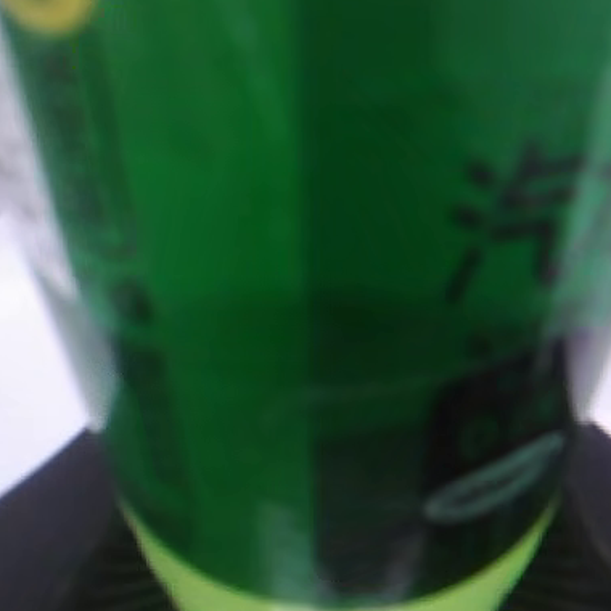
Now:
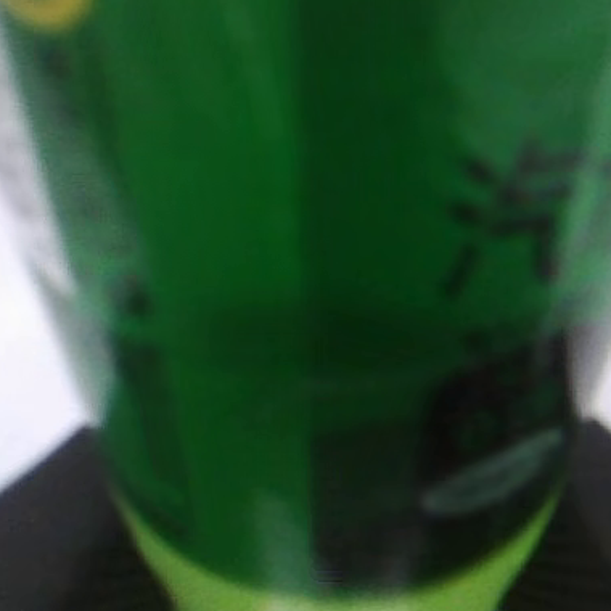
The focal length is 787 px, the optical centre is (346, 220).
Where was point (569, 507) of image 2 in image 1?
on the gripper
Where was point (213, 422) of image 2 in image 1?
on the gripper
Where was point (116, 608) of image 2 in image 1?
on the gripper
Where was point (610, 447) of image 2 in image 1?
on the gripper
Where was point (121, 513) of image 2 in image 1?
on the gripper
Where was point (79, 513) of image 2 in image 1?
on the gripper
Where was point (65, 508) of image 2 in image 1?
on the gripper
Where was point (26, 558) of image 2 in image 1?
on the gripper
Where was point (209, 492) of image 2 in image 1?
on the gripper
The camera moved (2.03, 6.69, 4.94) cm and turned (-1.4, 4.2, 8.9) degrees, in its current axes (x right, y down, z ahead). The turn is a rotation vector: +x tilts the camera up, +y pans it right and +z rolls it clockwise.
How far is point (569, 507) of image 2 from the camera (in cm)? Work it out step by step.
In image 1: it moves with the camera, so can't triangulate
Depth ≈ 7.3 cm
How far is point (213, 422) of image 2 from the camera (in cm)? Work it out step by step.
In image 1: it moves with the camera, so can't triangulate
Depth ≈ 6.4 cm
